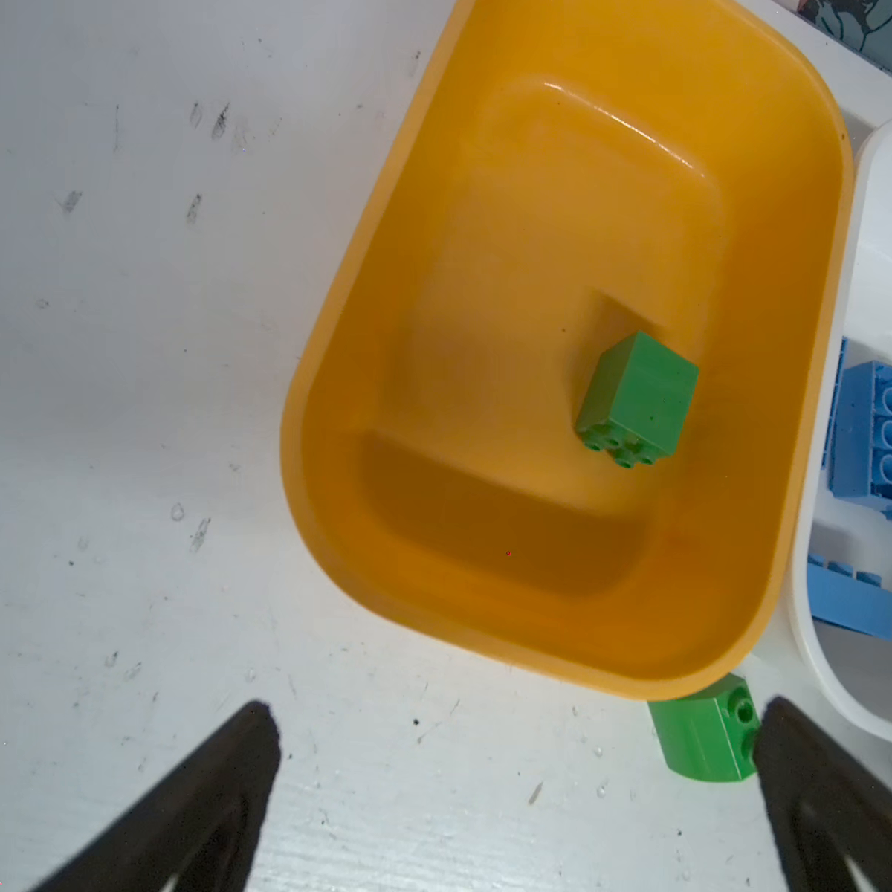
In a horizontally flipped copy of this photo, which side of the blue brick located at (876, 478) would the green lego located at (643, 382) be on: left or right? right
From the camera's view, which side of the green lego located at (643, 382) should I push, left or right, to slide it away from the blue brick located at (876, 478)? right
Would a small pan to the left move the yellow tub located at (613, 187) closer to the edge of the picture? yes
